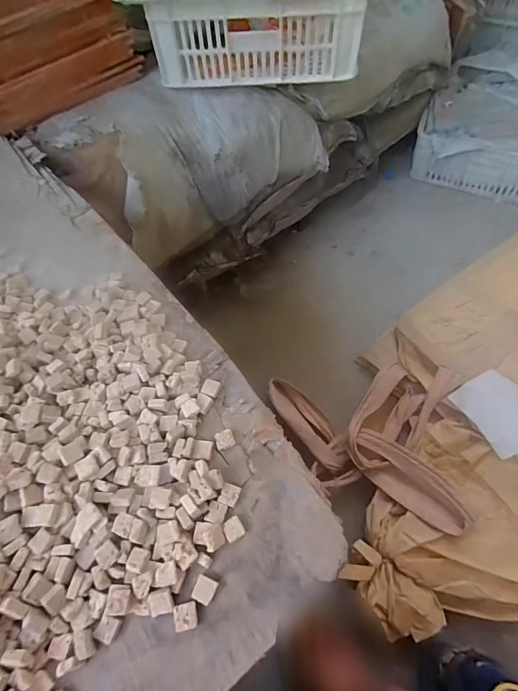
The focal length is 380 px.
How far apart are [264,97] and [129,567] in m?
0.899

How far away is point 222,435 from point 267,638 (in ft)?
0.481

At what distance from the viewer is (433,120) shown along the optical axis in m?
1.147

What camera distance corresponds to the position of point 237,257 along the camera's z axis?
998 mm

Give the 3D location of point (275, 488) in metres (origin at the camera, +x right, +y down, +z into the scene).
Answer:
(0.013, 0.117, 0.314)

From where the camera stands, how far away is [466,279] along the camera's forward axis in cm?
98.4

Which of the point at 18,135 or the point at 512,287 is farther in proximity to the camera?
the point at 512,287

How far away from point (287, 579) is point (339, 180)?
1074mm

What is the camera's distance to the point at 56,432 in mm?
345

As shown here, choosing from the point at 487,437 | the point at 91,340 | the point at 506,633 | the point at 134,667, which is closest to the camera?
the point at 134,667

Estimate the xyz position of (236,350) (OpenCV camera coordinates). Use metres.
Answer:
(-0.058, 0.014, 0.998)

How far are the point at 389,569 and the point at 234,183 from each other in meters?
0.798

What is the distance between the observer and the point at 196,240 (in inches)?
34.58

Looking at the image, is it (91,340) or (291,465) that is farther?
(91,340)

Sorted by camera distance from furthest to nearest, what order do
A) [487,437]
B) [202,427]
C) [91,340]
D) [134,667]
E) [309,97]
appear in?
[309,97], [487,437], [91,340], [202,427], [134,667]

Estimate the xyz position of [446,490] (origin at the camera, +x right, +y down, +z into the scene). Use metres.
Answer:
(0.325, 0.251, 0.662)

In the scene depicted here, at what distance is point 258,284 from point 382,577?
0.713 meters

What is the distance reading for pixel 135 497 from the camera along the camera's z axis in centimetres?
31.1

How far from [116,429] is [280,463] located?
14.8cm

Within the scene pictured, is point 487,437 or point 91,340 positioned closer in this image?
point 91,340

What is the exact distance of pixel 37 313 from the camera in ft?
1.418

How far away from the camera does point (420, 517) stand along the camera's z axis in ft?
2.178

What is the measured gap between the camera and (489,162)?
1.072m
